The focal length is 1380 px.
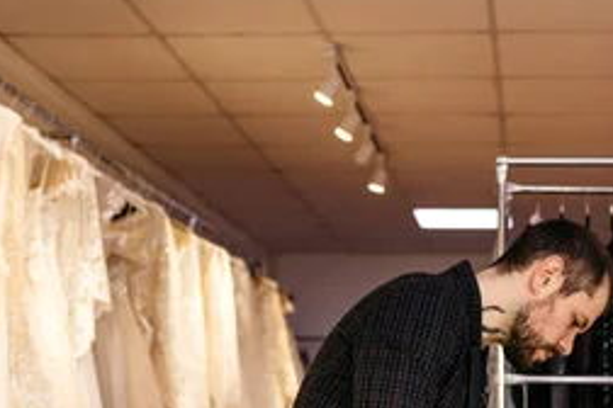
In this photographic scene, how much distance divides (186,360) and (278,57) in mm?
1465

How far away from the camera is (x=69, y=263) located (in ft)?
12.2

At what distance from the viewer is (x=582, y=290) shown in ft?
6.96

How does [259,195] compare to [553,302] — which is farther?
[259,195]

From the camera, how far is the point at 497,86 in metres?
5.79

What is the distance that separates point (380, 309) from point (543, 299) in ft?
0.92

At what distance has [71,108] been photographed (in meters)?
6.23

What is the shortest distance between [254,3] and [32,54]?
114 cm

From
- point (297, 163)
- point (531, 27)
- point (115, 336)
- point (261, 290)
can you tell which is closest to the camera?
point (115, 336)

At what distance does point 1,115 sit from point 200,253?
69.9 inches

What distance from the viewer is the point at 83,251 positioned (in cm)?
376

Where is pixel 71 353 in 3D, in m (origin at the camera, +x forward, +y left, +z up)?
(3.61, 0.60, -0.39)

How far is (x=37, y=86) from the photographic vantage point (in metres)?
5.87

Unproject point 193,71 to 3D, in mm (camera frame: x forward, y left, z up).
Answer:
(5710, 457, 537)

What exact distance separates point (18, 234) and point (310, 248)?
279 inches

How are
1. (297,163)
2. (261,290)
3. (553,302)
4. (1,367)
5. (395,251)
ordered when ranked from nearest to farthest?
(553,302) < (1,367) < (261,290) < (297,163) < (395,251)

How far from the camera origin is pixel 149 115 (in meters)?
6.46

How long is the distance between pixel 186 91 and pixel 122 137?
0.97 metres

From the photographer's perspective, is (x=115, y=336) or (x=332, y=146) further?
(x=332, y=146)

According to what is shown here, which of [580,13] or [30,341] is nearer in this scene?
[30,341]

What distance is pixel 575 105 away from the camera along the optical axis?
238 inches

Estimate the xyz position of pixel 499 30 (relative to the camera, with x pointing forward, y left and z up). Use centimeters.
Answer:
(503, -70, 63)

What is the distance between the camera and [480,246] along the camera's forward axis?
10056 mm
